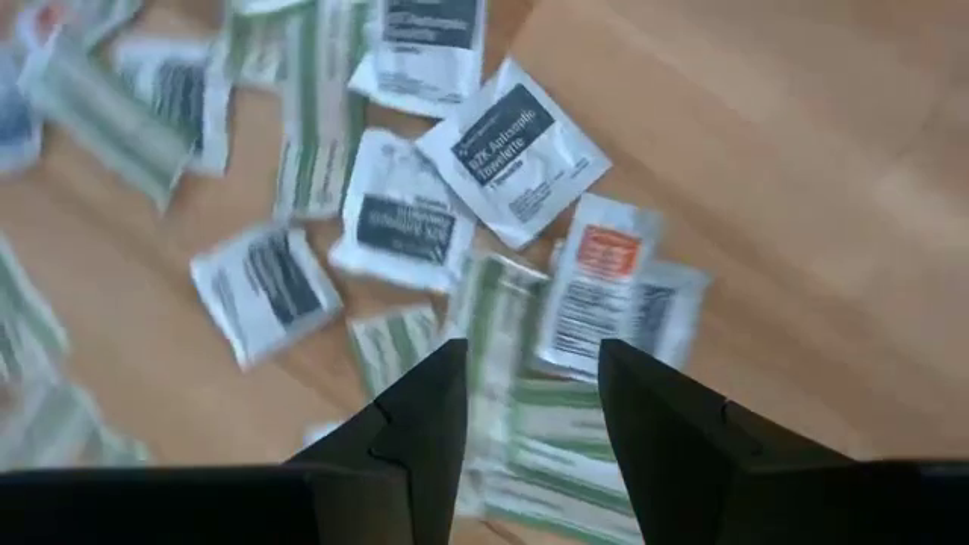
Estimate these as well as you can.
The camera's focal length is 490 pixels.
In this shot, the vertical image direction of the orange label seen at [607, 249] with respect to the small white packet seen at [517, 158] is down.
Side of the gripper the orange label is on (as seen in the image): right
